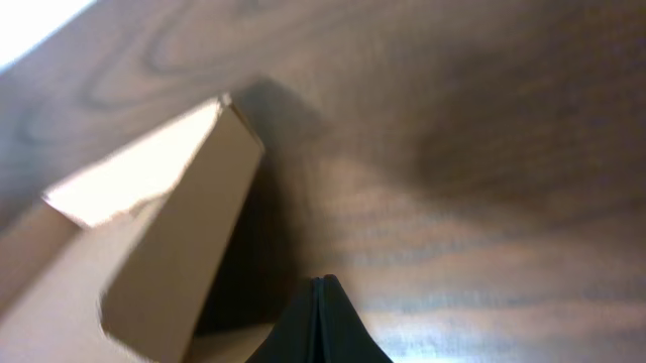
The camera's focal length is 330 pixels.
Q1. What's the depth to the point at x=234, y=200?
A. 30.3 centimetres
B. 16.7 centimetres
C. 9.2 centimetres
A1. B

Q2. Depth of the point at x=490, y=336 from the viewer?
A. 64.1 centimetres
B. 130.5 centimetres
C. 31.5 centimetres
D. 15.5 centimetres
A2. D

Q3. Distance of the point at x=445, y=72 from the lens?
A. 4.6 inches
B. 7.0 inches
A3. B

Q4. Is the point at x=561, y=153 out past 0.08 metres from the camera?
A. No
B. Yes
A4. B

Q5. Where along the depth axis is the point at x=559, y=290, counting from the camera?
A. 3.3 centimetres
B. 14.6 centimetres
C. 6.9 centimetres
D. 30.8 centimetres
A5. B

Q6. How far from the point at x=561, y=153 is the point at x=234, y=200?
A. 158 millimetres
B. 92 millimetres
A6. A

